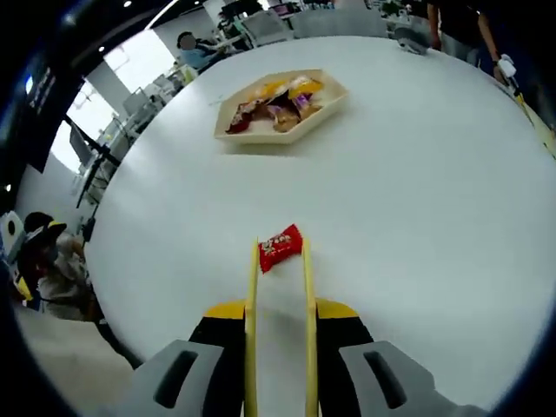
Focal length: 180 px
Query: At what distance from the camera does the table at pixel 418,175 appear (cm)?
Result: 14.9 centimetres
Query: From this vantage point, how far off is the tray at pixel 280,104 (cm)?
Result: 22.7 centimetres
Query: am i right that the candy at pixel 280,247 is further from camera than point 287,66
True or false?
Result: false
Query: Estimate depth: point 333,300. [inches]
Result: 5.1 inches
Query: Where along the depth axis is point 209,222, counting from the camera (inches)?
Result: 8.0 inches
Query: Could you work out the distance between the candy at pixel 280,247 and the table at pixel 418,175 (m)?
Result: 0.159 metres
